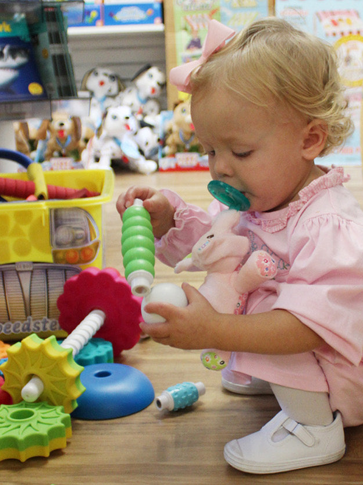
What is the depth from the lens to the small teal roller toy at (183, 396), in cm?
92.8
